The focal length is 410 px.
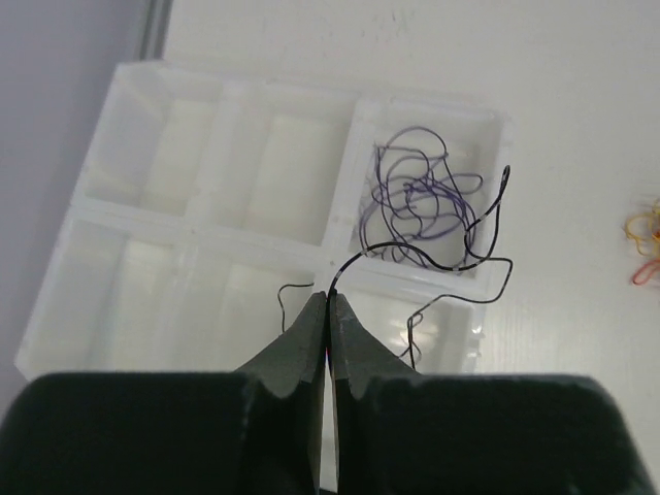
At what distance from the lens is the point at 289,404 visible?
4.4 centimetres

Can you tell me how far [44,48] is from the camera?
1.295ft

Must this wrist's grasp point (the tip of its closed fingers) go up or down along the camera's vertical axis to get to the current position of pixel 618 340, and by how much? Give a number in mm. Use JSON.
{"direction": "down", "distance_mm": 59}

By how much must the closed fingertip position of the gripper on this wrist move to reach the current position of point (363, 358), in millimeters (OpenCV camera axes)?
(8, 5, -64)

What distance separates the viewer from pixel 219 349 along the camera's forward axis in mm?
394

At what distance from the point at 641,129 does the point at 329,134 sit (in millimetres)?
302

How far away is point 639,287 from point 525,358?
12.1cm

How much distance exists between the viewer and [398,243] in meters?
0.38

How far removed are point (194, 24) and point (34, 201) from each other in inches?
10.44

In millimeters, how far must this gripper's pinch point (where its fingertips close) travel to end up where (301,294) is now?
245

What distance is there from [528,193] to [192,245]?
1.027ft

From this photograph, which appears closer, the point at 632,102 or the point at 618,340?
the point at 618,340

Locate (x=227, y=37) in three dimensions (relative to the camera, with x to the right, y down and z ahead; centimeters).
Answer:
(-12.1, -24.8, 46.0)

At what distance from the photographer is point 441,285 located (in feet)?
1.00

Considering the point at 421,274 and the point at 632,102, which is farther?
the point at 632,102

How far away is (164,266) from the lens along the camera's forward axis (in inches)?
16.36

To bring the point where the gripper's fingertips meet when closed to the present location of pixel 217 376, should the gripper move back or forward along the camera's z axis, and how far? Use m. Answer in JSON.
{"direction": "back", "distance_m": 0.116}

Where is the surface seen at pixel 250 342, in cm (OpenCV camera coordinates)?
(-8.0, 8.6, 39.1)

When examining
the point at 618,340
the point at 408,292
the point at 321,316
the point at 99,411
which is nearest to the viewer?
the point at 99,411

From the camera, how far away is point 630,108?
0.39 m

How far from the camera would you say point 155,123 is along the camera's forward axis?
1.413ft

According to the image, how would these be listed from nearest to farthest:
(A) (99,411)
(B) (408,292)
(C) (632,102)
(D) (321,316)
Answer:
(A) (99,411) → (D) (321,316) → (B) (408,292) → (C) (632,102)

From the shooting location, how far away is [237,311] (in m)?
0.40

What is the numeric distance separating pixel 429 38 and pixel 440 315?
29.1cm

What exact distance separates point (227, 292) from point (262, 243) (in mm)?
100

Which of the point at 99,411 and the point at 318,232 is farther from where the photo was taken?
the point at 318,232

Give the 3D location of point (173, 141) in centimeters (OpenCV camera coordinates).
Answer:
(-17.4, -12.3, 44.1)
